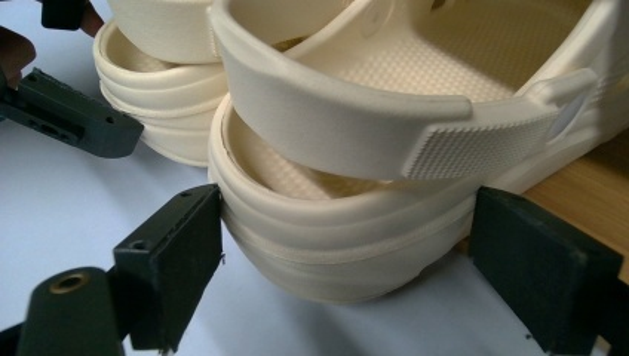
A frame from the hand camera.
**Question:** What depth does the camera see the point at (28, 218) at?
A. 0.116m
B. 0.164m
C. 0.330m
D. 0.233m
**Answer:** B

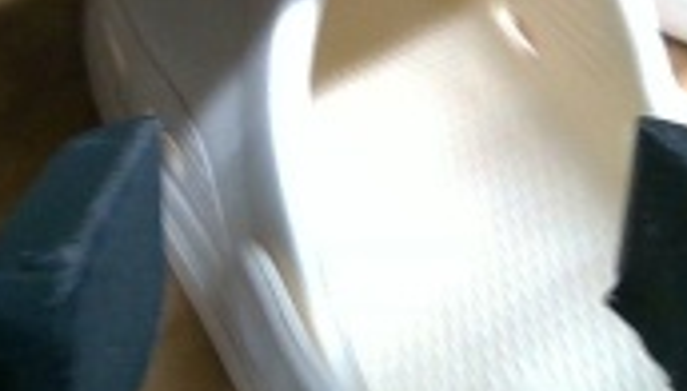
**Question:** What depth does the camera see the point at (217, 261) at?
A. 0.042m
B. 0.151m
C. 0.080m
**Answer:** B

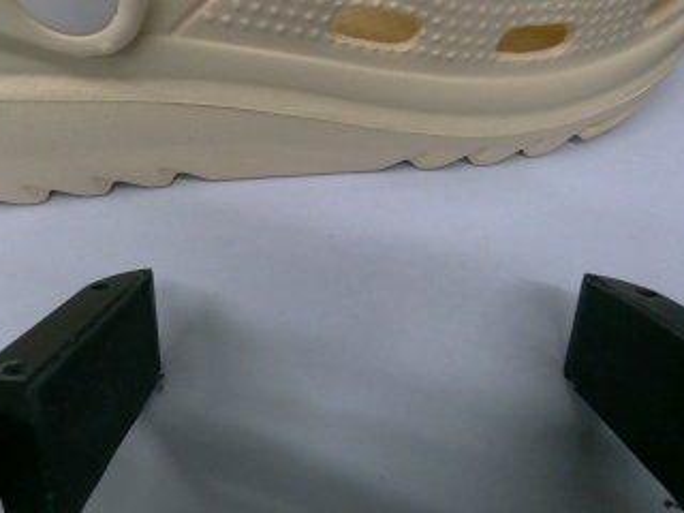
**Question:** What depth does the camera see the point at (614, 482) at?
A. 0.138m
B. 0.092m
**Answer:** B

